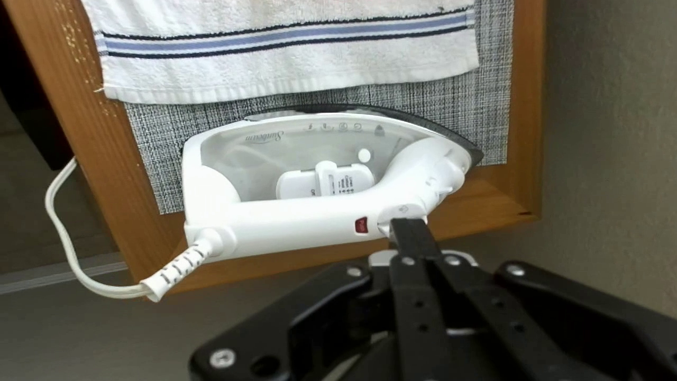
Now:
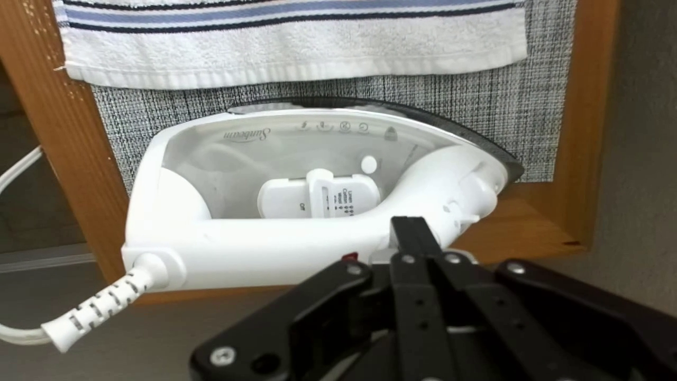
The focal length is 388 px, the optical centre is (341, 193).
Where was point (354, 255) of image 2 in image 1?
[364, 220]
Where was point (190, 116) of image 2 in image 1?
[209, 125]
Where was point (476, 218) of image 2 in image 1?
[450, 189]
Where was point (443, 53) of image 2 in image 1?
[415, 65]
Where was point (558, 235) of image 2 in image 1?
[514, 207]
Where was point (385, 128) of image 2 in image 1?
[374, 126]
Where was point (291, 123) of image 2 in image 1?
[300, 126]
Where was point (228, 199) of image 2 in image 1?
[252, 190]
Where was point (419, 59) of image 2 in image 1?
[396, 70]
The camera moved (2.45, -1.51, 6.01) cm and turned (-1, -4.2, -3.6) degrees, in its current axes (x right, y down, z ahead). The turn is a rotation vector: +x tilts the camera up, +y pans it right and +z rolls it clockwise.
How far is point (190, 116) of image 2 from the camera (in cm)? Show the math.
Same point in image 1: (209, 125)
Lens distortion: small
With the camera's turn undone = (209, 125) rotated by (1, 4.2, 3.6) degrees = (244, 112)
Parallax in x = 244 - 190 = 54 px
Pixels from centre = 244 - 341 = -97 px
Depth = (focal length × move right - pixels from centre × move ahead) / parallax = (388 × 2.45 - (-97) × 6.01) / 54 = (950.6 - (-582.97)) / 54 = 1533.57 / 54 = 28.4 cm
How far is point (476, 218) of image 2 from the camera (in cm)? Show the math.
Same point in image 1: (450, 189)
Lens distortion: small
With the camera's turn undone = (450, 189) rotated by (1, 4.2, 3.6) degrees = (482, 190)
Parallax in y = 190 - 218 = -28 px
Pixels from centre = 190 - 193 = -3 px
Depth = (focal length × move down - pixels from centre × move ahead) / parallax = (388 × (-1.51) - (-3) × 6.01) / (-28) = (-585.88 - (-18.03)) / (-28) = -567.85 / (-28) = 20.3 cm
